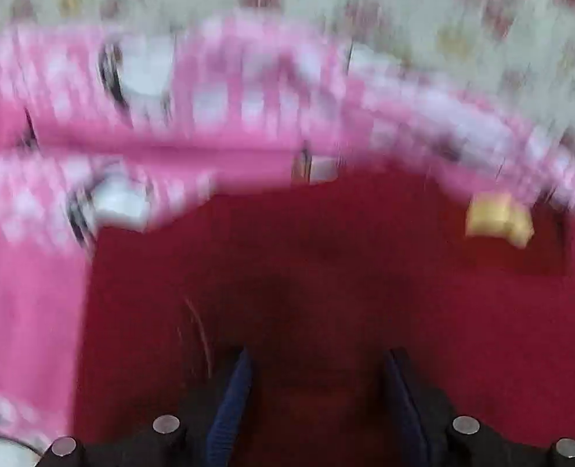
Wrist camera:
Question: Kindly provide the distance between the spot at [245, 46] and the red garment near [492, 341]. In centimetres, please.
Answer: Roughly 17.7 cm.

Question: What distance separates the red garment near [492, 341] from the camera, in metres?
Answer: Roughly 0.131 m.

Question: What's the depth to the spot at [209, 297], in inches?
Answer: Roughly 5.3 in.

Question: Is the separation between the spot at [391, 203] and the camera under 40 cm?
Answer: Yes.

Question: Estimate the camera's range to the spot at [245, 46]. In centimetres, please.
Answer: Roughly 15.6 cm.

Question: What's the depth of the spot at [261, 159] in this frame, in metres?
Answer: Roughly 0.190 m.

